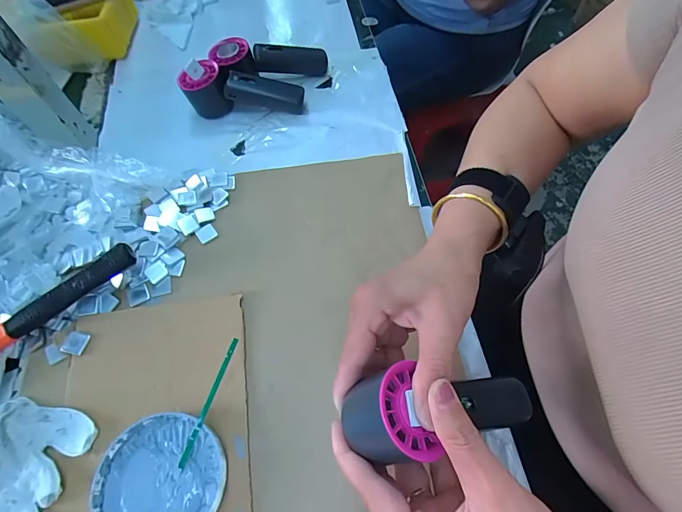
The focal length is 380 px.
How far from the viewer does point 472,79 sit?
842 mm

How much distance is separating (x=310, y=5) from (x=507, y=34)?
409mm

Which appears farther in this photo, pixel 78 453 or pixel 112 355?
pixel 112 355

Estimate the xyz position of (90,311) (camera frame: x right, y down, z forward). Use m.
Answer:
(-0.255, 0.057, 0.384)

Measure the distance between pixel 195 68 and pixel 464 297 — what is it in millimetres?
448

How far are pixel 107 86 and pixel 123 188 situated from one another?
0.249 m

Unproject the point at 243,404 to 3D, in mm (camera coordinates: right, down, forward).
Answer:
(-88, 135, 342)

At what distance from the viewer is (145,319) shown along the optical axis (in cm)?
38.1

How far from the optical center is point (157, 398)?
0.349 metres

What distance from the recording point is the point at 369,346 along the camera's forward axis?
0.254 m

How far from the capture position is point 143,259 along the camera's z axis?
40.9 centimetres

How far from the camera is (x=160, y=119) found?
558 millimetres

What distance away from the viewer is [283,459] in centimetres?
32.9

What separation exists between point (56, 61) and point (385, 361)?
663mm

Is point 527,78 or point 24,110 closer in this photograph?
point 527,78

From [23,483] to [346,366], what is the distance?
0.960ft

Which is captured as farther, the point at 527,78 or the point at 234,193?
the point at 234,193

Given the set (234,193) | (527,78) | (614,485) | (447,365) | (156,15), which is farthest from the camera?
(156,15)

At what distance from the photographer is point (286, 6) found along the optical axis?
66.3 centimetres

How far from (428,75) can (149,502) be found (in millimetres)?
849

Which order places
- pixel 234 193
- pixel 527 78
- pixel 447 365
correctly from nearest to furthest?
1. pixel 447 365
2. pixel 527 78
3. pixel 234 193

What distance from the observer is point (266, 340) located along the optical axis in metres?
0.369

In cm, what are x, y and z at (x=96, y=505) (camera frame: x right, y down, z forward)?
(-19.2, 19.6, 29.6)
